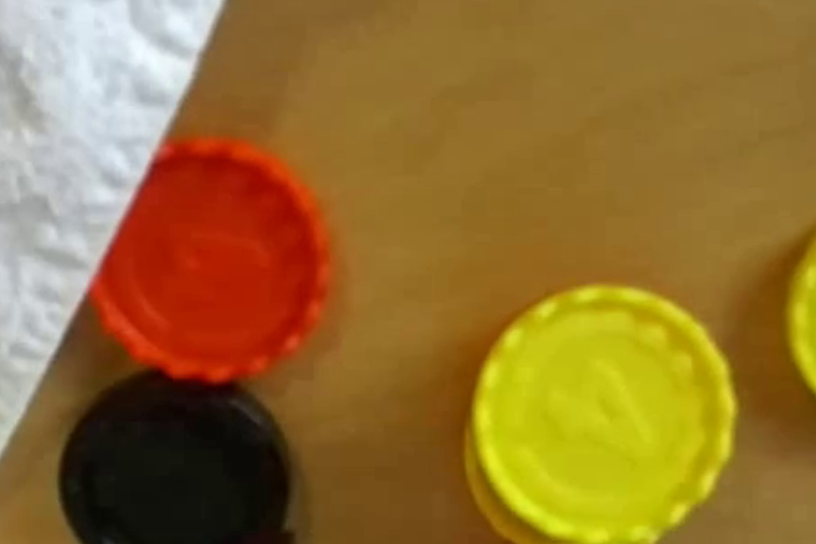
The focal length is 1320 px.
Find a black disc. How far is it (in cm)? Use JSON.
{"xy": [175, 469], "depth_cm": 18.0}
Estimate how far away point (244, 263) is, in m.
0.170
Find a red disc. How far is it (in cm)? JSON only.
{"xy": [215, 274], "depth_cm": 17.0}
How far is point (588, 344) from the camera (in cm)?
15.9
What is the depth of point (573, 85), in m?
0.165
